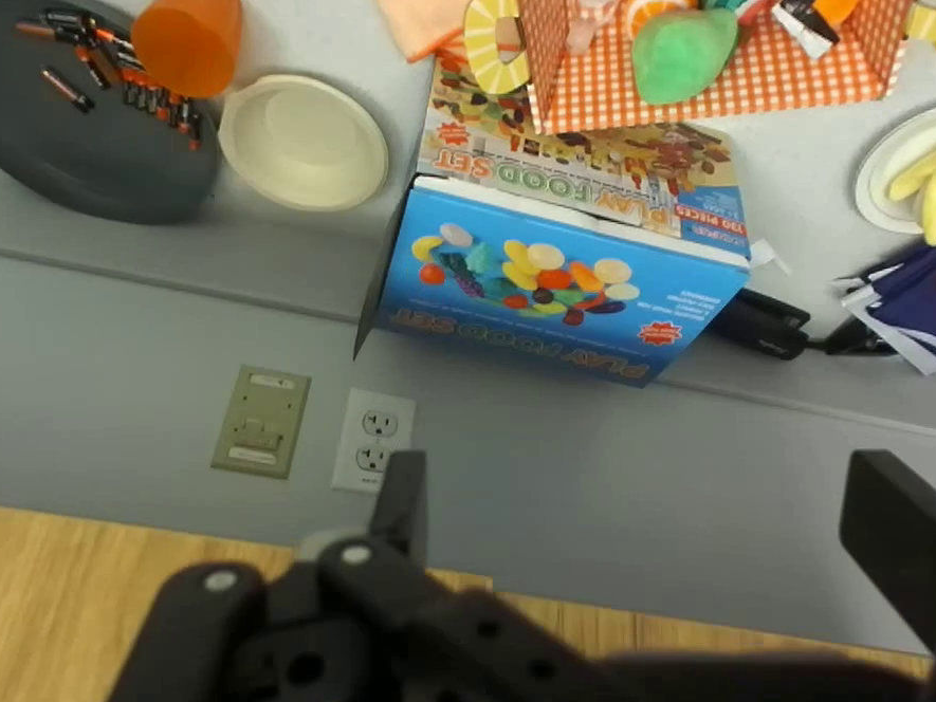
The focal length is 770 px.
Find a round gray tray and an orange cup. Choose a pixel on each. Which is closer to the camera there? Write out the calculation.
Round gray tray: pixel (107, 162), depth ≈ 78.3 cm
Orange cup: pixel (186, 30), depth ≈ 59.3 cm
Compare the depths: 59.3 < 78.3
Closer to the camera: orange cup
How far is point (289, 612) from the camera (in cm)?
11.1
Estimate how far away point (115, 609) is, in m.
0.305
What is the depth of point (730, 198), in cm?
66.3
